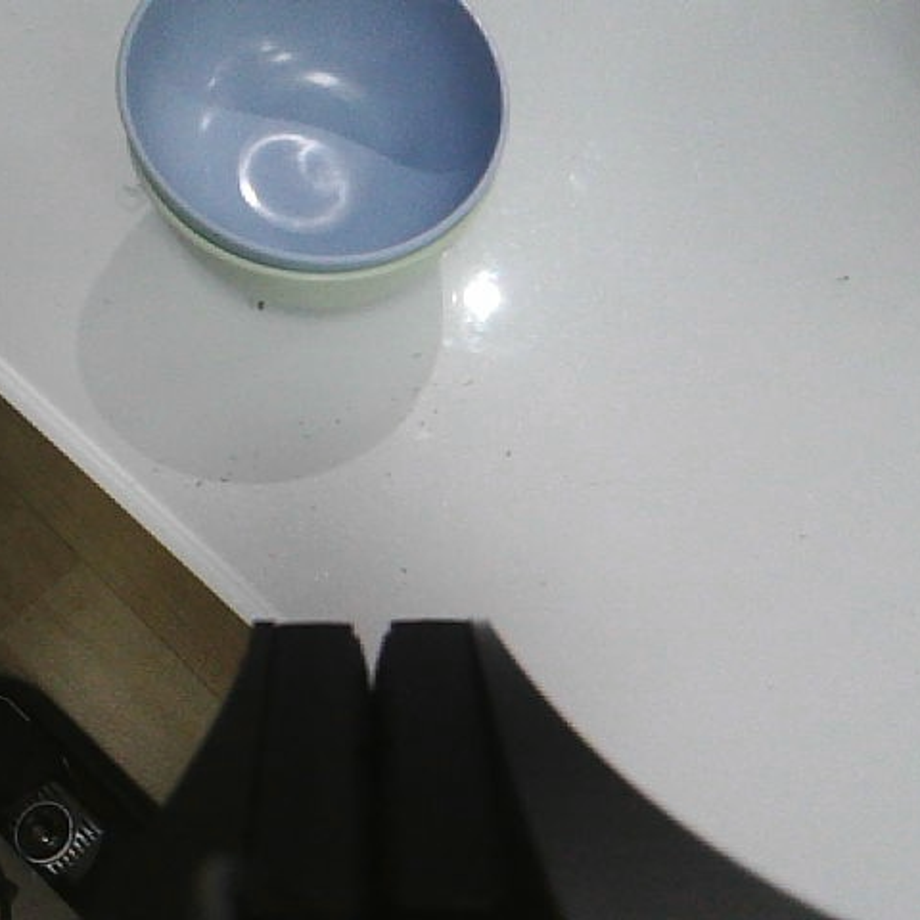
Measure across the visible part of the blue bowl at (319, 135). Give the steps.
Real span ~ 12.9 cm
Opposite edges: (129, 136), (503, 136)
Span in the image = 503 - 129 = 374 px
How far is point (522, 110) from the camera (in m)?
0.43
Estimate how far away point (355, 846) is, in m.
0.08
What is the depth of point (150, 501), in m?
0.34
